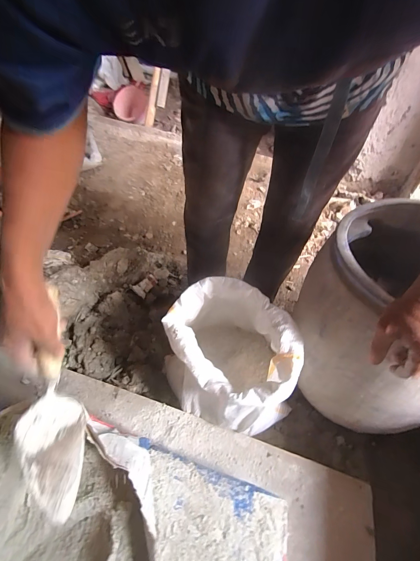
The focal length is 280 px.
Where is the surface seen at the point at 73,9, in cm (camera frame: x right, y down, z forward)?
(-10.0, -19.9, 20.5)

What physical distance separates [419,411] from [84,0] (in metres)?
0.702

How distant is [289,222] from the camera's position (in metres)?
0.611

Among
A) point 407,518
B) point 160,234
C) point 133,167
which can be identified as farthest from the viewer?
point 133,167

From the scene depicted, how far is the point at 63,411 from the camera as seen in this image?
0.416 m

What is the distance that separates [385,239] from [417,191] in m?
0.716

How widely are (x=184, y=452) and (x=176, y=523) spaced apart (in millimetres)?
170

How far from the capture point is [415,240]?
650 millimetres

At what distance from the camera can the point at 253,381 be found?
669mm

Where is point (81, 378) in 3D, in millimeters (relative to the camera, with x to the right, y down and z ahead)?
(-327, 248, 708)

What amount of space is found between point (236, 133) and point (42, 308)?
450 millimetres

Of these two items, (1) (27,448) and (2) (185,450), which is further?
(2) (185,450)

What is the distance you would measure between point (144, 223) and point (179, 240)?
0.220 meters

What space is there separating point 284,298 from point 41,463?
86.3 centimetres

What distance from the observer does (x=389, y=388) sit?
479 millimetres

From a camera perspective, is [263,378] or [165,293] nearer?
[263,378]

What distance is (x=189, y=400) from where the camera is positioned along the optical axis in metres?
0.633

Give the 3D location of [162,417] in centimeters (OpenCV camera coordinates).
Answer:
(-11.3, 32.4, 66.4)

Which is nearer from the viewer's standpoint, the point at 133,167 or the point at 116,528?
the point at 116,528

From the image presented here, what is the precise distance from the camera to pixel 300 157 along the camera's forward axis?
1.753ft

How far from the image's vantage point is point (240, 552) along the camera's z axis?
43.0 cm

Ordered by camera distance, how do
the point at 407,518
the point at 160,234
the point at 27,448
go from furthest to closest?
the point at 160,234
the point at 407,518
the point at 27,448

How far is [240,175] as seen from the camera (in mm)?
606
